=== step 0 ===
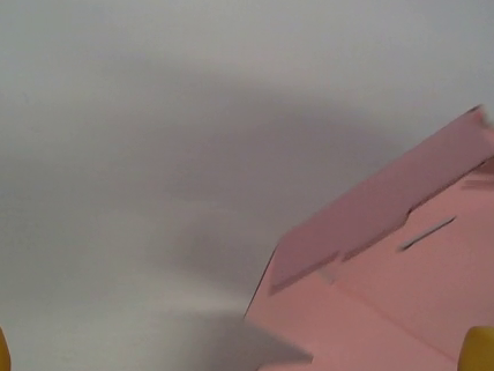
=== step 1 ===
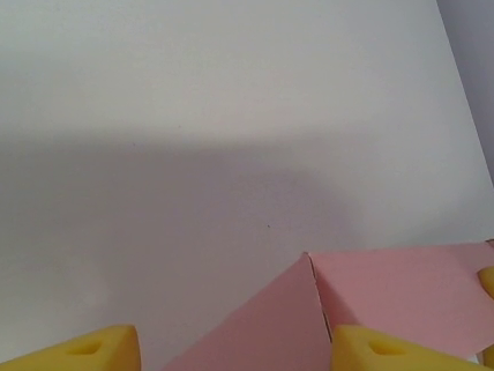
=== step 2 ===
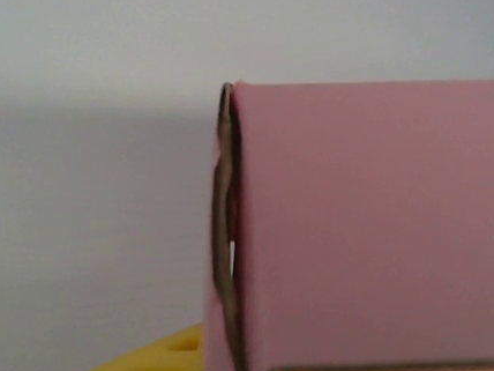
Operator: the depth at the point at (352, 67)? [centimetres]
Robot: 33 centimeters
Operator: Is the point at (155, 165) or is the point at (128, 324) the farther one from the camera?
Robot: The point at (155, 165)
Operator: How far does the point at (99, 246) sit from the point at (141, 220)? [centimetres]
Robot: 2 centimeters
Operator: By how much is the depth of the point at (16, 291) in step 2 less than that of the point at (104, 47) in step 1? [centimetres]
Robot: 3 centimeters
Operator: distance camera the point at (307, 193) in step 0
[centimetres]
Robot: 32 centimeters
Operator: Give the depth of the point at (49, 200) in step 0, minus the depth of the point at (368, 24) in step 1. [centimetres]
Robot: -23 centimeters
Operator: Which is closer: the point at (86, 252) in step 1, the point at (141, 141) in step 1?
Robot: The point at (86, 252) in step 1
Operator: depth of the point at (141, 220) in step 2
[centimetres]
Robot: 21 centimeters
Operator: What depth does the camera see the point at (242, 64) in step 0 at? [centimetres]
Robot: 33 centimeters
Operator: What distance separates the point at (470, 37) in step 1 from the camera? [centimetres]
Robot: 69 centimeters
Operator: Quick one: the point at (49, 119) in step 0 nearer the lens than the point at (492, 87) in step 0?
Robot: Yes
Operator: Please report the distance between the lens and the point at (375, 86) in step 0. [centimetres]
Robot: 39 centimeters
